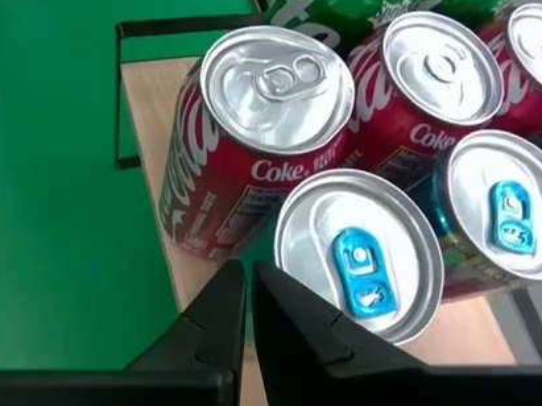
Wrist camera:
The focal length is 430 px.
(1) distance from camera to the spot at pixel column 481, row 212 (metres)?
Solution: approx. 0.143 metres
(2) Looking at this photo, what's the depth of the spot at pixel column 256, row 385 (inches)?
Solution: approx. 9.0 inches
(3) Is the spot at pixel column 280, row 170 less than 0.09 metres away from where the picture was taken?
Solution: no
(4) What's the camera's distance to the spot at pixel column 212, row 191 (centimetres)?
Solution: approx. 15.9 centimetres
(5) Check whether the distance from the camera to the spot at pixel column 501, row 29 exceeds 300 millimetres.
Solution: no
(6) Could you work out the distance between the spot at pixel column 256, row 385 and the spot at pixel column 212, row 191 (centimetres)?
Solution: approx. 12.5 centimetres
